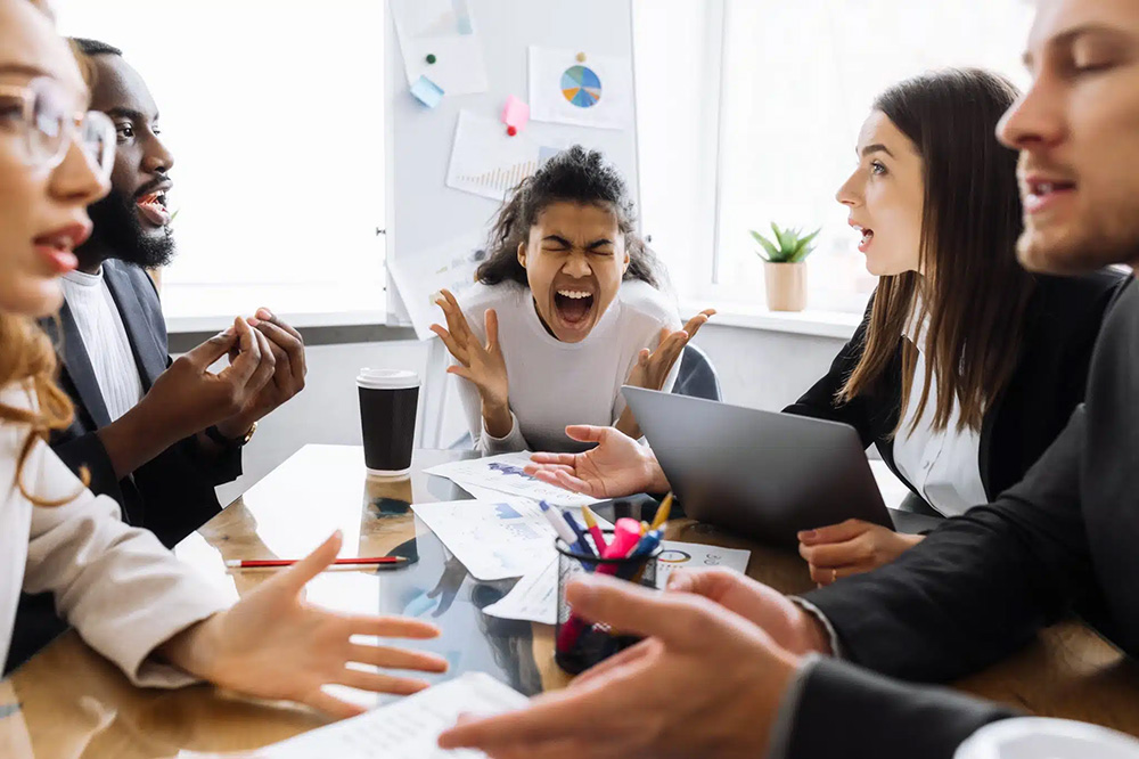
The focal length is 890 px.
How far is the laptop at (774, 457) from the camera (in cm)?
101.0
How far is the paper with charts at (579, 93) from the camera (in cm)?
280.9
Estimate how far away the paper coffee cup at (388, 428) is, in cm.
136.1
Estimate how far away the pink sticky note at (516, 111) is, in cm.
272.9
